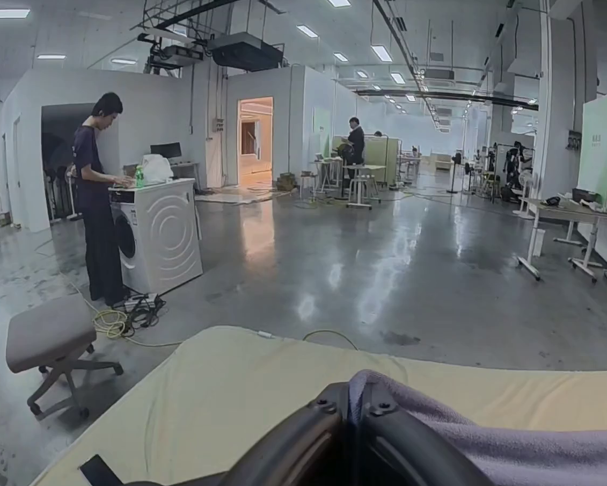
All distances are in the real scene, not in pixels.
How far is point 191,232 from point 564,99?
605.8 centimetres

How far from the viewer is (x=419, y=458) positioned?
5.6cm

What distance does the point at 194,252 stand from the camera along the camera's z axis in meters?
2.516

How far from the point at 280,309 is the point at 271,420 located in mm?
1461

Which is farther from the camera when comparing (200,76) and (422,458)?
(200,76)

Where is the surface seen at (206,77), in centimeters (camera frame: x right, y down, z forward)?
(-239.7, -380.2, 634.5)

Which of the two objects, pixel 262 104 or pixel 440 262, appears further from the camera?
pixel 262 104

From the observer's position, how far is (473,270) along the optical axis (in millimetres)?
2581

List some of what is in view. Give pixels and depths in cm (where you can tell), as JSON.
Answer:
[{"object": "grey stool", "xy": [53, 339]}, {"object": "shirt", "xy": [575, 456]}, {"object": "washing machine", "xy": [163, 231], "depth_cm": 222.1}]

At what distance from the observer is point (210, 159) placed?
275.80 inches

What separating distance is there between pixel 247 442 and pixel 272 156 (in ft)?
22.935

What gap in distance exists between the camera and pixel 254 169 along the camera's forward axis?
24.950 feet

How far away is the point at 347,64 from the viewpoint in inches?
270.12

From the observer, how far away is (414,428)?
6.7 centimetres

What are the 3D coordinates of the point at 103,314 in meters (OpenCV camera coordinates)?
(-1.512, 0.498, 1.962)

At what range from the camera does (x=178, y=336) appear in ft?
5.778

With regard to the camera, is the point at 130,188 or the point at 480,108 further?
the point at 480,108

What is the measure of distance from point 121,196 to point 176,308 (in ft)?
3.006
